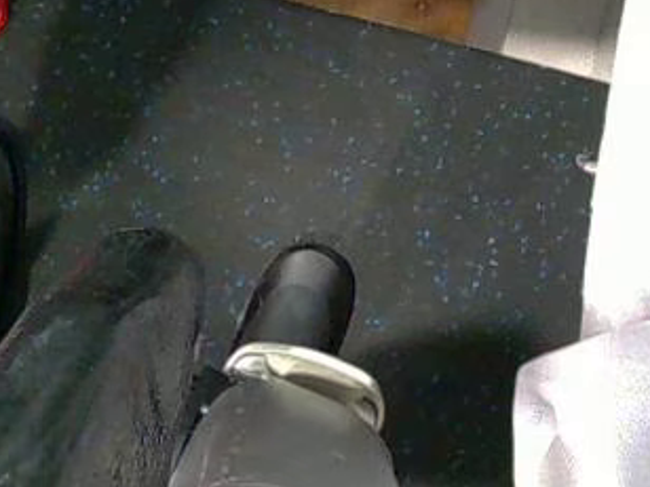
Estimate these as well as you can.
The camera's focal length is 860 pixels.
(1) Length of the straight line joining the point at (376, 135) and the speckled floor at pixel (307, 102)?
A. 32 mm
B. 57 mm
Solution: B
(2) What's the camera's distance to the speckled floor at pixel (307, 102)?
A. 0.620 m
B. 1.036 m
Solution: A
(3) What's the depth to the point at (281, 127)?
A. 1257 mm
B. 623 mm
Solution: B
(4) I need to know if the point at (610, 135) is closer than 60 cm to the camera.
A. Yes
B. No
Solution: A
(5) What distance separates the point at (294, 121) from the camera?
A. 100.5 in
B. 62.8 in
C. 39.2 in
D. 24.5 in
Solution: D
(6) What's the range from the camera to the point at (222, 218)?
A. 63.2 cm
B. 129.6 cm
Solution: A
